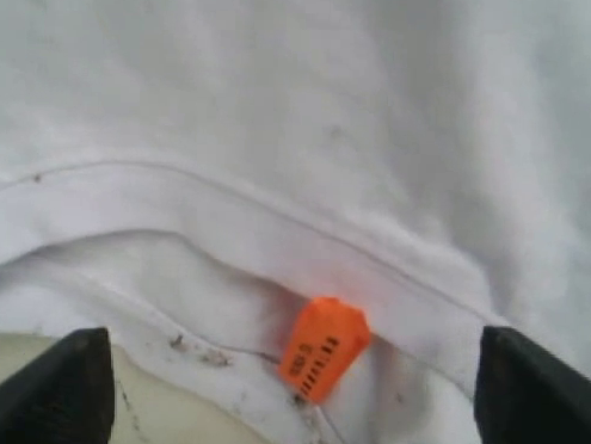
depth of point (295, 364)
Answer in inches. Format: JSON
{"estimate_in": 4.9}

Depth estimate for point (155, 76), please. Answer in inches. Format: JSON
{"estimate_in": 4.5}

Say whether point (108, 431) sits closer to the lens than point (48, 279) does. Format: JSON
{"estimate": true}

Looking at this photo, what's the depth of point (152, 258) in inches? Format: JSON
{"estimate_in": 5.2}

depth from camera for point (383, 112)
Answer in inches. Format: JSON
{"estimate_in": 4.2}

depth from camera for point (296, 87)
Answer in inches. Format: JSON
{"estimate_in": 4.3}

